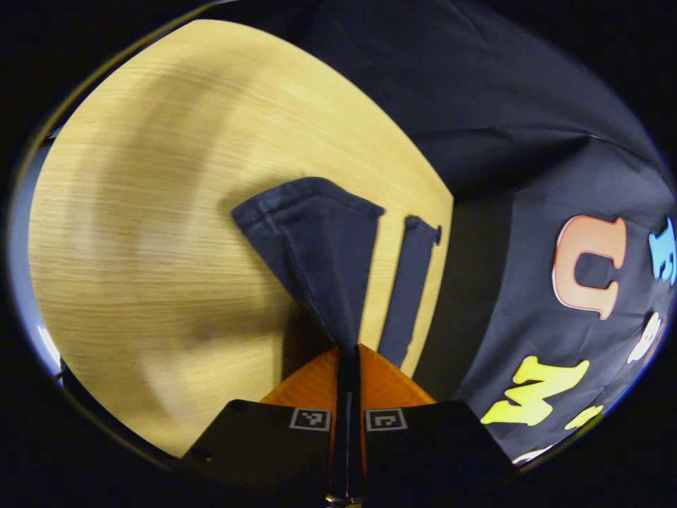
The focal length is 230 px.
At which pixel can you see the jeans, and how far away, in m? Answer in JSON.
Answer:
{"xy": [321, 261], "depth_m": 0.174}

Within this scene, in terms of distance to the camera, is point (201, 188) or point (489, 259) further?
point (489, 259)

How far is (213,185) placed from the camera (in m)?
0.112

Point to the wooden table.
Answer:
[137, 233]

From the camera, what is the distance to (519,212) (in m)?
0.435

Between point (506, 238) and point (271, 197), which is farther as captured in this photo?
point (506, 238)

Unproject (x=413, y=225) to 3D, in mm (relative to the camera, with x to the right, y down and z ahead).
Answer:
(115, -50, 330)

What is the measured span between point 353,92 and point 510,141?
0.558 meters

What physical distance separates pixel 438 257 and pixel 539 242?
0.952 ft

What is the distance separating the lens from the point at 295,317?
7.08 inches

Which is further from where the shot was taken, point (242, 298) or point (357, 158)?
point (357, 158)

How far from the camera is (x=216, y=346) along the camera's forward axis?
0.407ft

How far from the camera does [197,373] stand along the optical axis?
0.111 m

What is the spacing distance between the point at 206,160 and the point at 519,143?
725mm

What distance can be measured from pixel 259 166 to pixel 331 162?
73 millimetres

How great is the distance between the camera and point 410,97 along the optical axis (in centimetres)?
43.3

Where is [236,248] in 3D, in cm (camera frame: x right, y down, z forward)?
(-6.4, -0.4, 13.2)

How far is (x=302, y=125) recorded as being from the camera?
0.148 meters

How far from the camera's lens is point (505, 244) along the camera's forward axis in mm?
460
